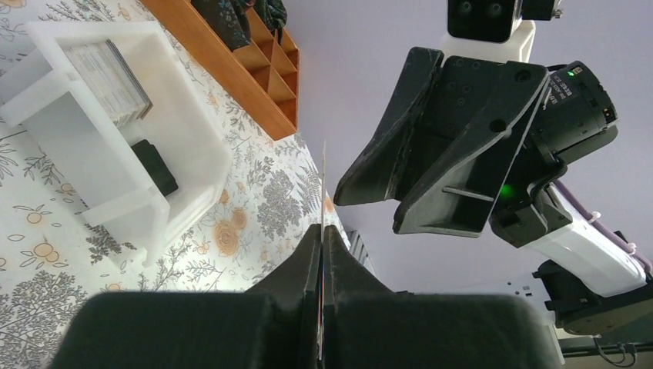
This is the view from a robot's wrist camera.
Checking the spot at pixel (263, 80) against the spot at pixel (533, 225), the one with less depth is the spot at pixel (533, 225).
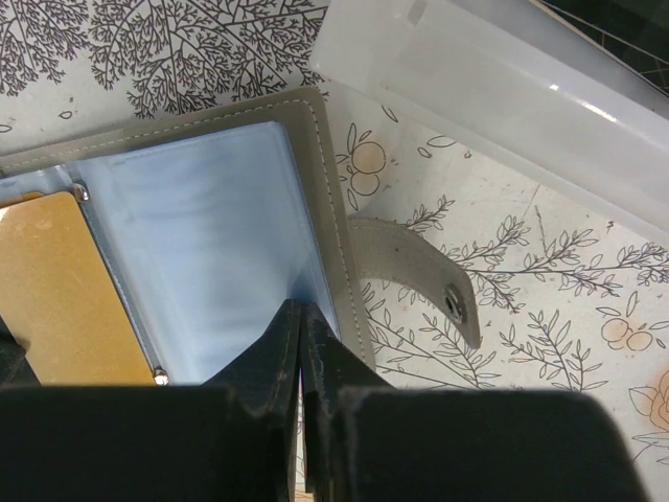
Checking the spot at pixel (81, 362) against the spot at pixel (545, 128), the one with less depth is the spot at pixel (545, 128).
